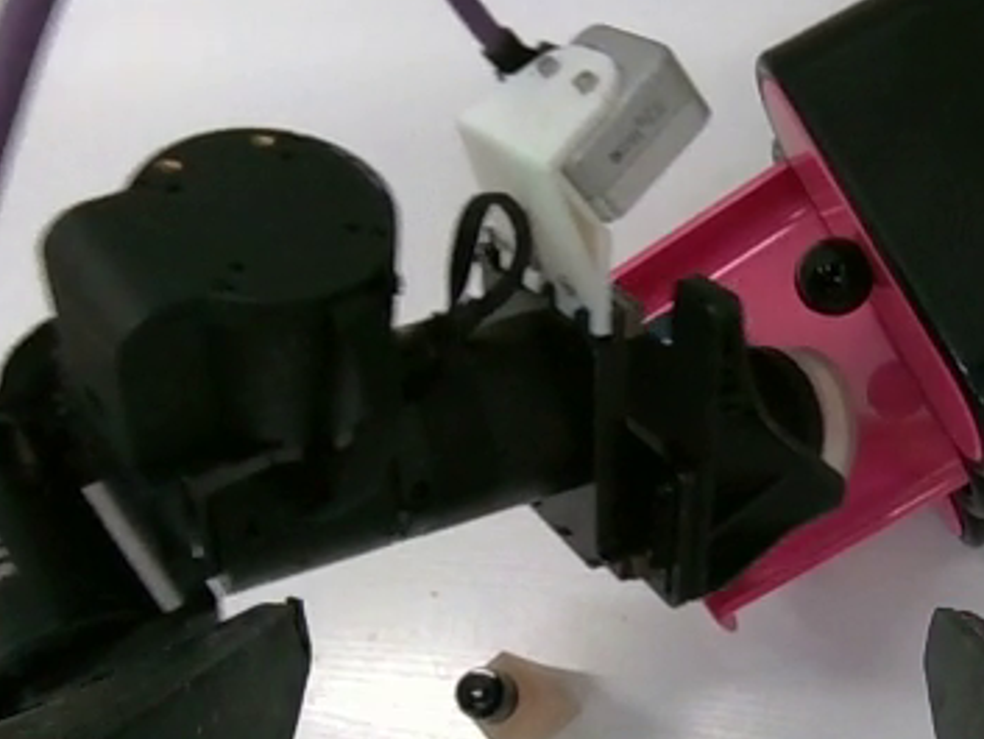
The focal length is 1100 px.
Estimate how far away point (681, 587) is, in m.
0.336
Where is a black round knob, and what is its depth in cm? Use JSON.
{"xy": [834, 277], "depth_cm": 41.9}
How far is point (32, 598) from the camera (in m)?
0.236
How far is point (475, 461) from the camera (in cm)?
30.7
